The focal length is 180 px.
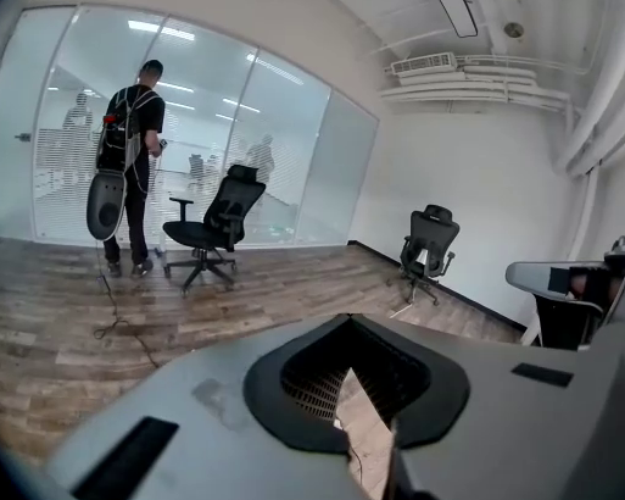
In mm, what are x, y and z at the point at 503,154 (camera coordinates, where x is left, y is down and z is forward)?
(-2276, -1106, 1302)

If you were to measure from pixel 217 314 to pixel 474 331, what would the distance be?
224.5 centimetres

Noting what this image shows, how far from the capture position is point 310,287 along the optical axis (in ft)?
5.874

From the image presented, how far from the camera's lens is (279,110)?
171.6 centimetres

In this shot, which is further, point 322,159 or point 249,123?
point 322,159

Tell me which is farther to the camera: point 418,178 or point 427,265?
point 418,178

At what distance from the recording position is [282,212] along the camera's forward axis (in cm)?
231.1

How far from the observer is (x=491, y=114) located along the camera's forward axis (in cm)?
128.4

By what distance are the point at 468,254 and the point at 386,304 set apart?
1.302 metres

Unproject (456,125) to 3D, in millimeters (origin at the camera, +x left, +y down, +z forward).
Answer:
(-1934, -1698, 1690)

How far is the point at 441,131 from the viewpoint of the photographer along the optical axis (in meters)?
1.865

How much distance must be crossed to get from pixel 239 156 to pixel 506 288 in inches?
133.62

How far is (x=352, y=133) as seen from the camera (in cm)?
230.6

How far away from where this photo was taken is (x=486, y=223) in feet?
5.282

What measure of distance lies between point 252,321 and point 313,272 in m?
0.948

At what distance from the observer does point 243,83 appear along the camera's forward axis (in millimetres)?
1397

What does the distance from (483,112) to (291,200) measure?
287.9cm

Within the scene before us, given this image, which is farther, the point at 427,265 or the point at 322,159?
the point at 322,159

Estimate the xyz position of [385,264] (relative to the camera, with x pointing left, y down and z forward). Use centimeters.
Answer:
(-110.9, 23.4, 268.3)

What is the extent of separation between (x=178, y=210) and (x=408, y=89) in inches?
125.88

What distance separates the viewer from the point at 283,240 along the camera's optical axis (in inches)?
98.37
